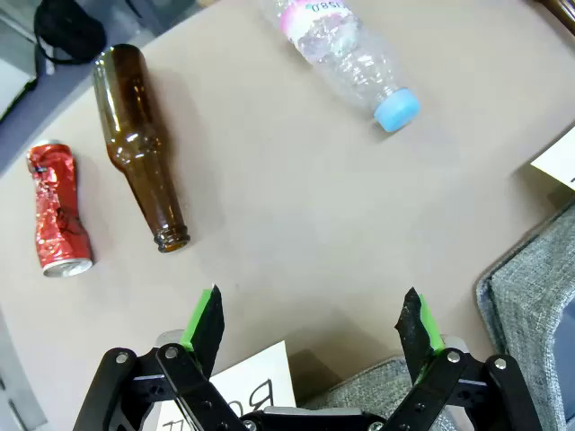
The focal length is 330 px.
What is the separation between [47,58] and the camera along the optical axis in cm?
136.1

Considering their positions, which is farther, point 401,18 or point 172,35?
point 172,35

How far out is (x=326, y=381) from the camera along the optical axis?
0.757 ft

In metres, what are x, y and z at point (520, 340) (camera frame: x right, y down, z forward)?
(0.143, 0.074, 0.154)

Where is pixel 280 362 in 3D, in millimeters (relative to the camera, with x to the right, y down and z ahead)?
(-5, 97, 208)

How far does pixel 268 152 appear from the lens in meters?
0.254

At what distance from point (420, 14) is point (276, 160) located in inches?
7.70

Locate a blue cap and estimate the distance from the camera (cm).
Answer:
(397, 109), 20.5 cm

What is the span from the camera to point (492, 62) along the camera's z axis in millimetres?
229

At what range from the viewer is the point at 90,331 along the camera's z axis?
269 millimetres

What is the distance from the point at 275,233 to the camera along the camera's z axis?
9.73 inches

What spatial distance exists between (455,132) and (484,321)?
0.152 m

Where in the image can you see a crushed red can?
(57, 211)

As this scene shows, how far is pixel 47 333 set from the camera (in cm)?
27.9

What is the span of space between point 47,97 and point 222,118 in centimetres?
192.9

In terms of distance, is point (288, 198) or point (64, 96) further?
point (64, 96)

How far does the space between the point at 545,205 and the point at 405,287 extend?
144 mm

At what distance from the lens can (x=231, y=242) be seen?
0.827 ft

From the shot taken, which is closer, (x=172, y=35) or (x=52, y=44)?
(x=172, y=35)

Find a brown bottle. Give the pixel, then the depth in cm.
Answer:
(139, 153), 22.2 cm
